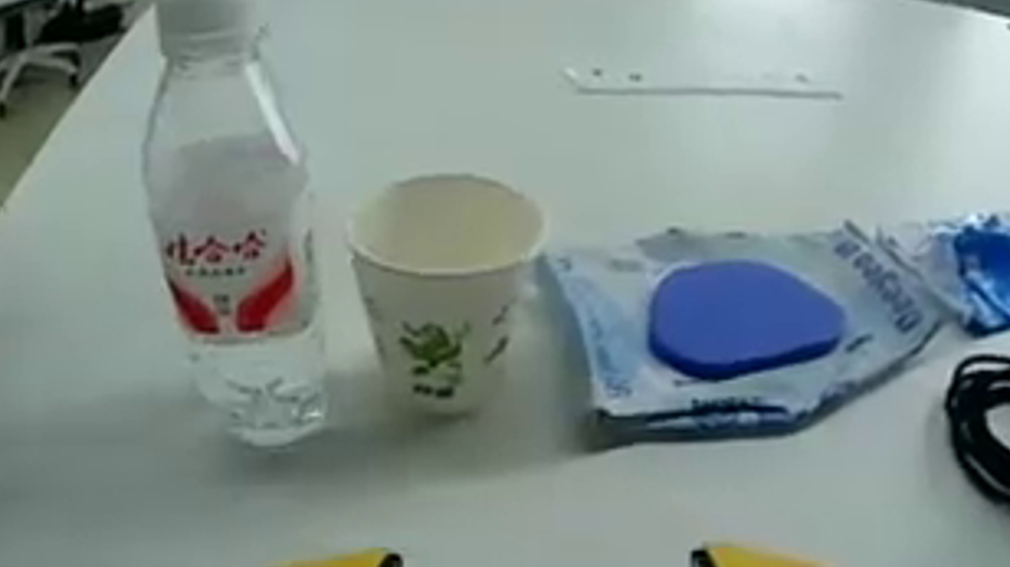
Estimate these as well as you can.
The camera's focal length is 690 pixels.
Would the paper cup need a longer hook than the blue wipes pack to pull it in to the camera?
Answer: no
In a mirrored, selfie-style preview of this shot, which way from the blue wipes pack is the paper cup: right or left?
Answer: right
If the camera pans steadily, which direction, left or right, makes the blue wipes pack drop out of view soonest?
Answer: left
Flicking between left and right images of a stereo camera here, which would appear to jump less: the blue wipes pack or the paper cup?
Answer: the blue wipes pack
